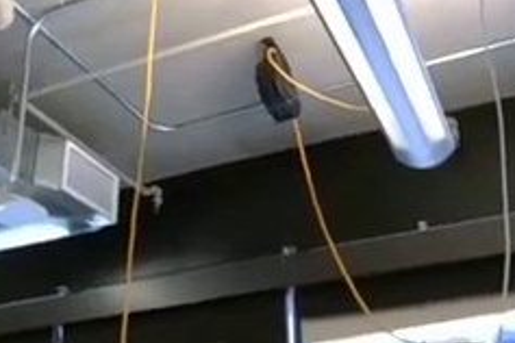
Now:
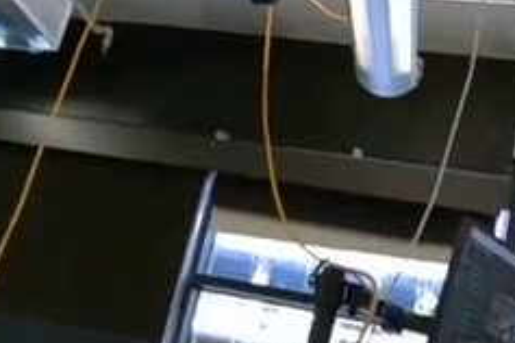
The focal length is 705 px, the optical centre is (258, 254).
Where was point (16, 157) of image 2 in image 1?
[105, 330]
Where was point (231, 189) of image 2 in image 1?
[312, 299]
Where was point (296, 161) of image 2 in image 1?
[365, 252]
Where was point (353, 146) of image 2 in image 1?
[417, 220]
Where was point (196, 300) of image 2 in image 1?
out of view
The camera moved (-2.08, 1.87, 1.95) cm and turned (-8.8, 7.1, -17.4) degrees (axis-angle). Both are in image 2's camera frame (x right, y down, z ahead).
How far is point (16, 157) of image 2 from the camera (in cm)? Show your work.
Same point in image 1: (105, 330)
Lens distortion: small
With the camera's turn undone = (105, 330) rotated by (8.8, -7.1, 17.4) degrees = (12, 159)
Parallax in x = 12 - 16 = -4 px, too small to triangulate
Depth by eye ≈ 387.1 cm
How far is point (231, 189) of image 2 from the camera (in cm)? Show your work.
Same point in image 1: (312, 299)
Lens distortion: small
With the camera's turn undone = (312, 299) rotated by (8.8, -7.1, 17.4) degrees = (226, 193)
Parallax in x = 226 - 231 = -5 px, too small to triangulate
Depth by eye ≈ 376.2 cm
